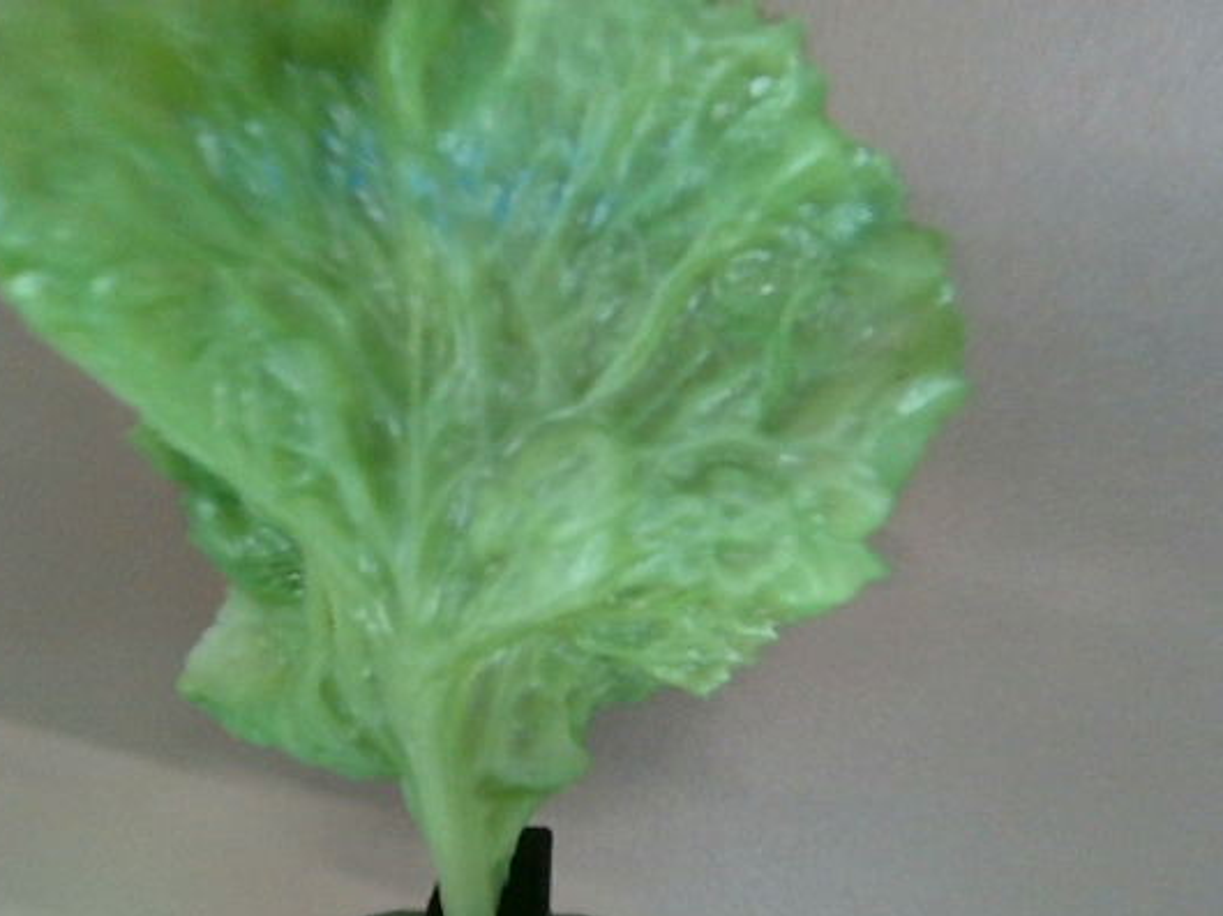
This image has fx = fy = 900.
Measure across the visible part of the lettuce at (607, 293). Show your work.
True size ≈ 9.7 cm
Endpoints: (211, 559), (842, 136)
Apparent size = √((842 − 211)² + (559 − 136)²) = 760 px
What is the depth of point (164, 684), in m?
0.165
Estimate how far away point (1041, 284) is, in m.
0.106
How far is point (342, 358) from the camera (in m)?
0.101
